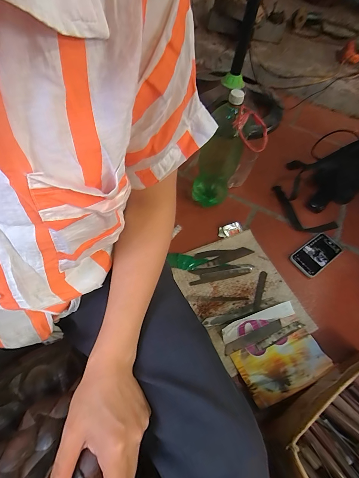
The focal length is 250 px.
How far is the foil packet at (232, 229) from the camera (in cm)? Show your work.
Edges: (217, 234), (242, 226)
Real span across the view: about 7.4 cm
Span in pixels = sqrt((242 - 217)^2 + (234 - 226)^2) = 26 px
Distance from the camera = focal length * real span / span in pixels = 250 * 7.4 / 26 = 71.2 cm
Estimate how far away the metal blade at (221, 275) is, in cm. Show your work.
Edges: (189, 282), (252, 270)
Real span across the view: about 17.0 cm
Span in pixels = sqrt((252 - 189)^2 + (282 - 270)^2) = 64 px
Distance from the camera = focal length * real span / span in pixels = 250 * 17.0 / 64 = 66.4 cm
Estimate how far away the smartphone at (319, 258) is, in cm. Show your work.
Edges: (298, 269), (332, 239)
Real span across the view: about 12.9 cm
Span in pixels = sqrt((332 - 298)^2 + (269 - 239)^2) = 45 px
Distance from the camera = focal length * real span / span in pixels = 250 * 12.9 / 45 = 71.7 cm
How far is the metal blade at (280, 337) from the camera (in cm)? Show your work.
Edges: (256, 347), (302, 323)
Real span across the view: about 12.1 cm
Span in pixels = sqrt((302 - 256)^2 + (347 - 323)^2) = 52 px
Distance from the camera = focal length * real span / span in pixels = 250 * 12.1 / 52 = 58.2 cm
